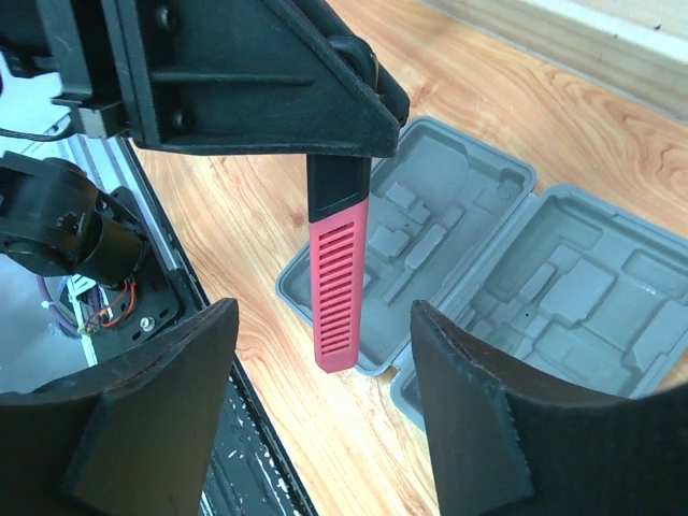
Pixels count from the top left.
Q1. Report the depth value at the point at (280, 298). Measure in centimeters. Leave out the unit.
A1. 37.5

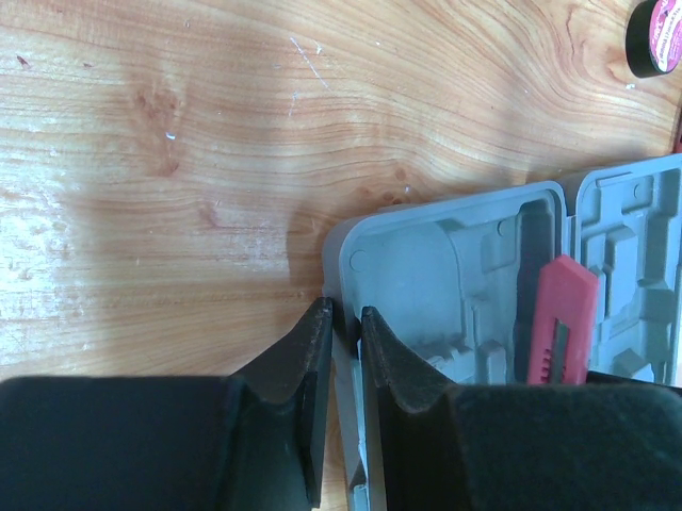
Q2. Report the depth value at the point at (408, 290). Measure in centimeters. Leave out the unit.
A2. 17.4

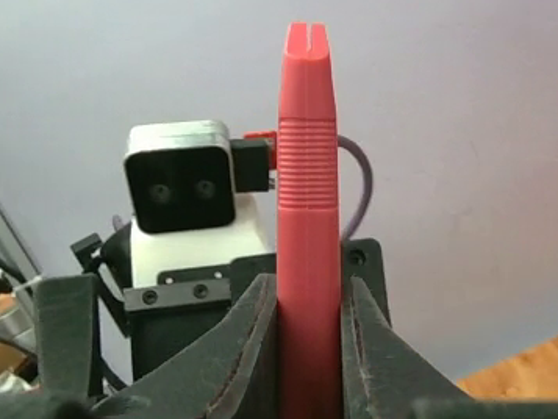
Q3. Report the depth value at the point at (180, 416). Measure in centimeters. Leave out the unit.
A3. 6.8

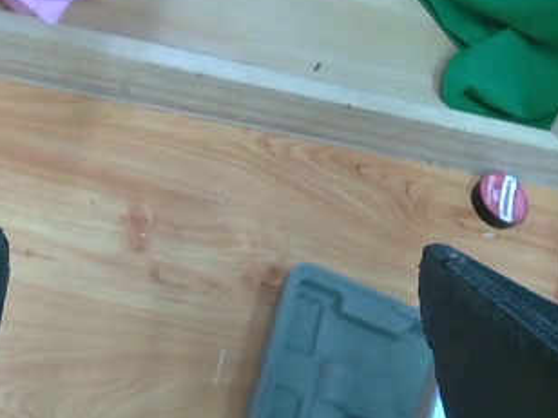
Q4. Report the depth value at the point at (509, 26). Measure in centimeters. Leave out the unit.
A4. 57.6

